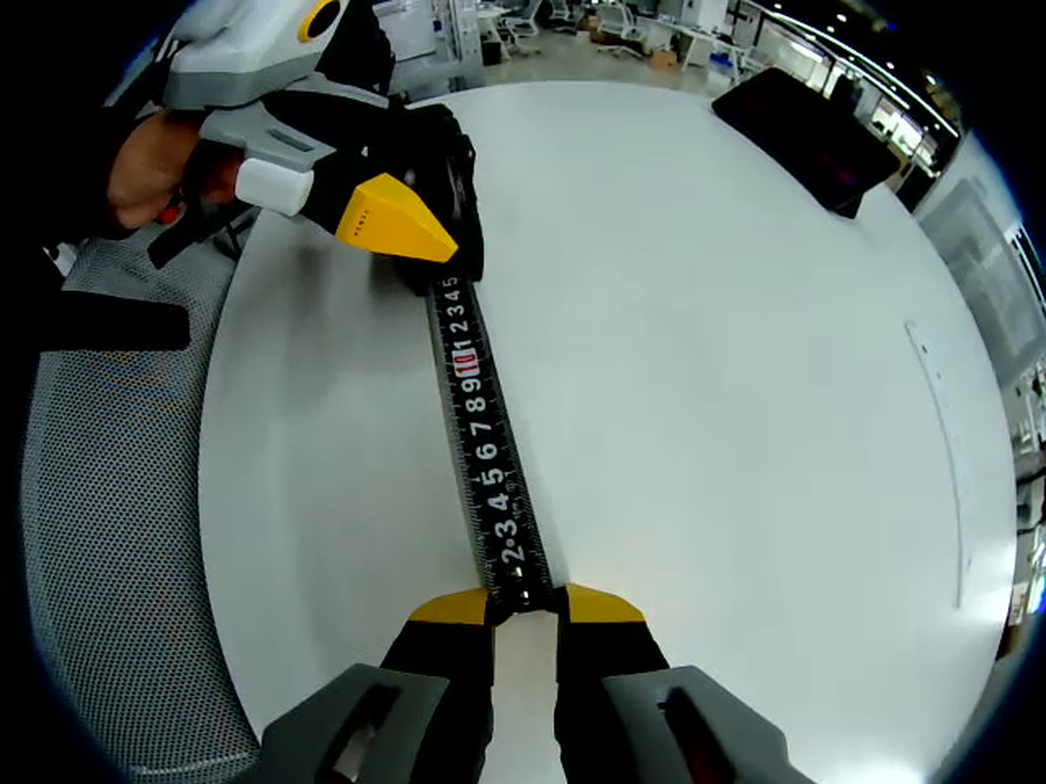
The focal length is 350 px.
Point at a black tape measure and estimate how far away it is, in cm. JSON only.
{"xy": [507, 539], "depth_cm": 11.3}
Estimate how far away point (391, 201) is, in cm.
10.6
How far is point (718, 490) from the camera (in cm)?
13.7
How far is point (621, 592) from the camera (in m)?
0.127
